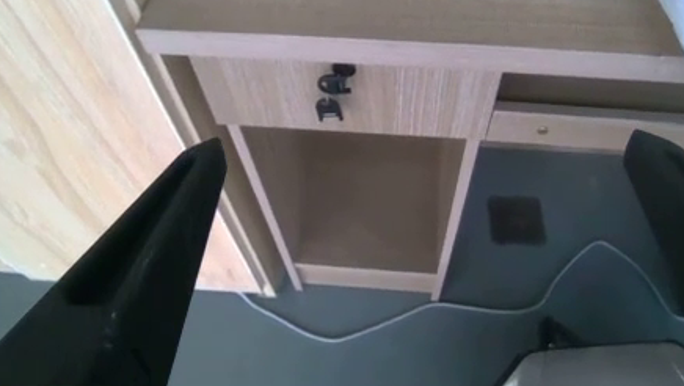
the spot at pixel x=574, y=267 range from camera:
1044 mm
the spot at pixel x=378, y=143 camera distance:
1090 mm
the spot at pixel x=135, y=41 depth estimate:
464 mm
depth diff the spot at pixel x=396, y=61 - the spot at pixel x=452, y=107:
-69 mm
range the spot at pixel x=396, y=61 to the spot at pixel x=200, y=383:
784 mm
